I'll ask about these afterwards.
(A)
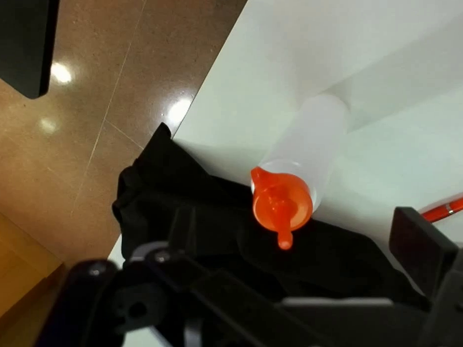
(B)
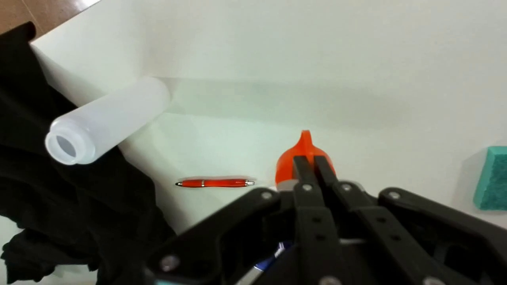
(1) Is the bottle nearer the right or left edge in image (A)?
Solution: right
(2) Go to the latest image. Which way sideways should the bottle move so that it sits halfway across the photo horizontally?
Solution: right
